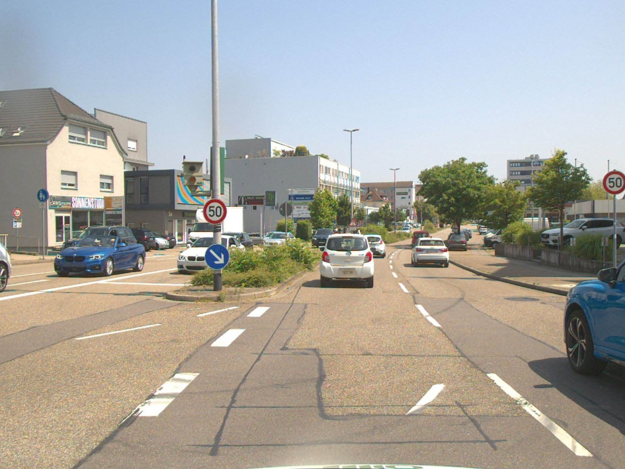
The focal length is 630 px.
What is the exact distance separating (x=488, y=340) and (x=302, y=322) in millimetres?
3426

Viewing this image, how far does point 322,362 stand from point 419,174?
65723mm

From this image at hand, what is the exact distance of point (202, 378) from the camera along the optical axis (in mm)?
6851

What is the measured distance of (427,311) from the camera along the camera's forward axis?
13.1 meters

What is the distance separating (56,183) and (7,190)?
3.63m

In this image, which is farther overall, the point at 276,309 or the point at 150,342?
the point at 276,309

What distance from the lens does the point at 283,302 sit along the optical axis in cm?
1439

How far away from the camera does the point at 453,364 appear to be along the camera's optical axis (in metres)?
7.67

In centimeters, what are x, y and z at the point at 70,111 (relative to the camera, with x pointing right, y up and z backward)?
(-1928, 935, -5122)

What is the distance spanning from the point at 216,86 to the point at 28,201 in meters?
36.5

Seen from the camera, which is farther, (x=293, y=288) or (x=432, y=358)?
(x=293, y=288)

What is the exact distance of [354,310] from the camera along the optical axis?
1321cm

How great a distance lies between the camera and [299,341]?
30.9 ft

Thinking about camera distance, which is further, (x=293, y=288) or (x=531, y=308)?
(x=293, y=288)

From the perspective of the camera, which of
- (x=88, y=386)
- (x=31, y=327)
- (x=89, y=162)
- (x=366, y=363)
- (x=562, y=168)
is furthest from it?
(x=89, y=162)

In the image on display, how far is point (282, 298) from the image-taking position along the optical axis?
15.4 m

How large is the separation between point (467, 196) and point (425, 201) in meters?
15.3

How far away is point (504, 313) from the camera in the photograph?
1262cm

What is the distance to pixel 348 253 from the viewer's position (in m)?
18.0

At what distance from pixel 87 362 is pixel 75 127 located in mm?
46177

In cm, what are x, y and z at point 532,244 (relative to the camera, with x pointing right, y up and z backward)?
(1305, -56, -3691)

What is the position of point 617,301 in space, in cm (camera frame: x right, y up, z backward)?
(311, -65, -631)

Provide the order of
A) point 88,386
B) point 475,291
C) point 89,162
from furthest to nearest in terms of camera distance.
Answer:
point 89,162, point 475,291, point 88,386
